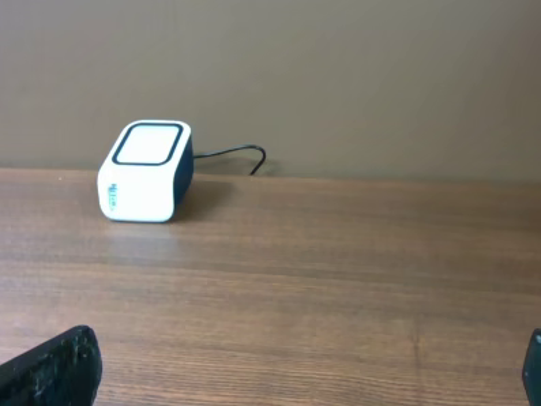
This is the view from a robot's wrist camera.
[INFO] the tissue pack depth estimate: Tissue pack not visible
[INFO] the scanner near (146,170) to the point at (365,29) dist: 32 cm
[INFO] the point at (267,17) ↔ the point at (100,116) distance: 28 cm
